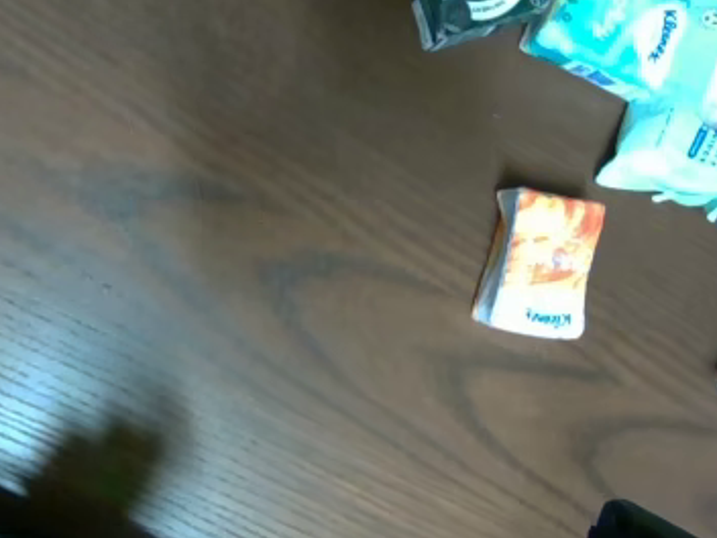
The distance between the lens and the spot at pixel (487, 318) is 14 in.
The distance between the lens and the spot at pixel (577, 451) is 16 in.
The distance between the lens and the spot at pixel (669, 337) is 16 in.
The distance between the lens and the spot at pixel (665, 192) is 15 in.
